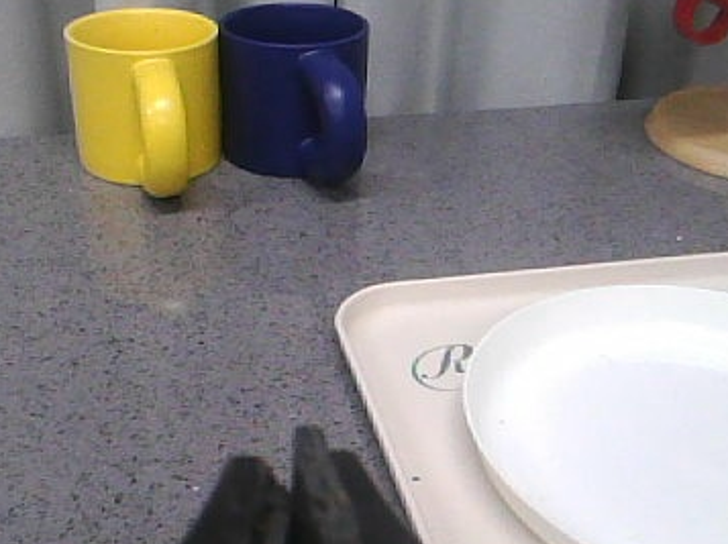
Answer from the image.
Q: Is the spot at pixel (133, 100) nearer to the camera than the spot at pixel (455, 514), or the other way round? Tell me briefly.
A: The nearer one is the spot at pixel (455, 514).
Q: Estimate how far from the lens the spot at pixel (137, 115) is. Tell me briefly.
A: About 54.5 centimeters from the camera.
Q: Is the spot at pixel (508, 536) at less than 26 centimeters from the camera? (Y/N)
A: N
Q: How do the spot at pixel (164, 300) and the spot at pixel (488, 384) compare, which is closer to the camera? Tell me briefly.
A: Looks like the spot at pixel (488, 384).
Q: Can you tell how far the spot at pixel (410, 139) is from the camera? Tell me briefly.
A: Approximately 65.4 centimeters.
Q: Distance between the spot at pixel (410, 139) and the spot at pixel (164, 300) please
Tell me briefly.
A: That's roughly 24.4 centimeters.
